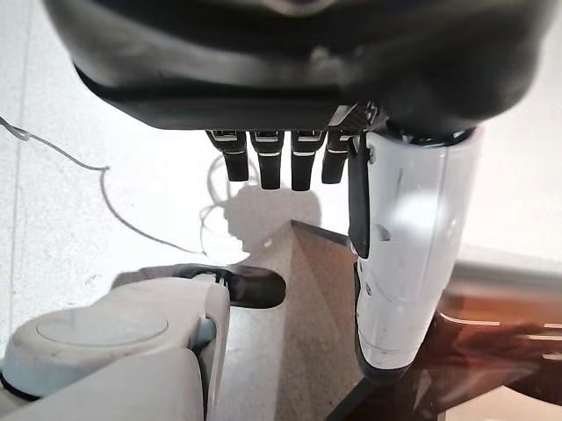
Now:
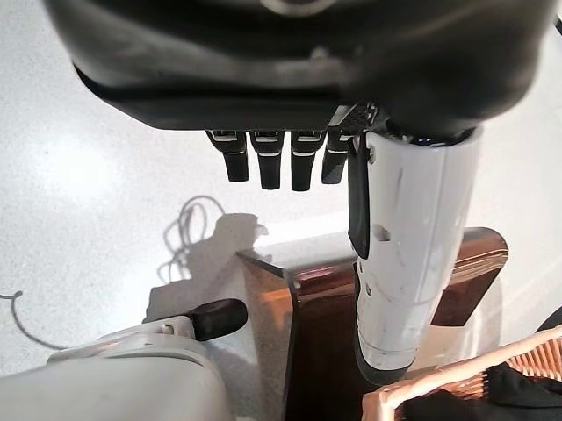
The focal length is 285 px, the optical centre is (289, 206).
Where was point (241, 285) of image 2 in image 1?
[288, 259]
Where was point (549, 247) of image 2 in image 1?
out of view
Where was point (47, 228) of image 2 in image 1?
[104, 131]
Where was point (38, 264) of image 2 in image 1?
[85, 166]
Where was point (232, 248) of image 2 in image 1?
[288, 214]
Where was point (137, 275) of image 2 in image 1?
[180, 211]
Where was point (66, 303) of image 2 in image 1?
[100, 216]
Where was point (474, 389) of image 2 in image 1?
out of view
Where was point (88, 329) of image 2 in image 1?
[115, 251]
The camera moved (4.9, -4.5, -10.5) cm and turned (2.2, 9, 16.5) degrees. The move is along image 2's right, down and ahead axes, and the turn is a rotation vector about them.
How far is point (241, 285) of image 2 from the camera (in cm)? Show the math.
Match in image 1: (288, 259)
Lens distortion: small
Without the rotation = (288, 259) rotated by (-2.2, -9, -16.5) degrees = (260, 275)
Shift in x = 260 - 241 = 19 px
Pixels from centre = 260 - 289 = -29 px
Depth = (focal length · move right - pixels from centre · move ahead) / shift = (285 · 4.9 - (-29) · (-10.5)) / 19 = (1396.5 - 304.5) / 19 = 1092 / 19 = 57.5 cm
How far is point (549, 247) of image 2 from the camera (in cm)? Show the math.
Match in image 1: out of view, so can't triangulate
Estimated depth ≈ 85.9 cm
